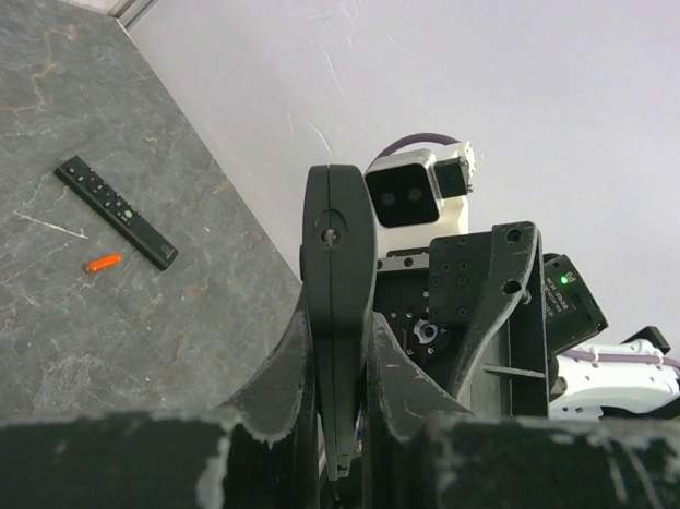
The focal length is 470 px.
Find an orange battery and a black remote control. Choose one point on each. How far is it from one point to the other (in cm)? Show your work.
Orange battery: pixel (105, 262), depth ≈ 47.3 cm
Black remote control: pixel (80, 177), depth ≈ 49.1 cm
Offset across the image ≈ 9.6 cm
Depth offset = 49.1 - 47.3 = 1.8 cm
Distance = sqrt(offset across the image^2 + depth offset^2) = sqrt(9.6^2 + 1.8^2) = 9.8 cm
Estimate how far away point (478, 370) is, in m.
0.19
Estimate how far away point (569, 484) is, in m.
0.03
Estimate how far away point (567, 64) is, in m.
0.68
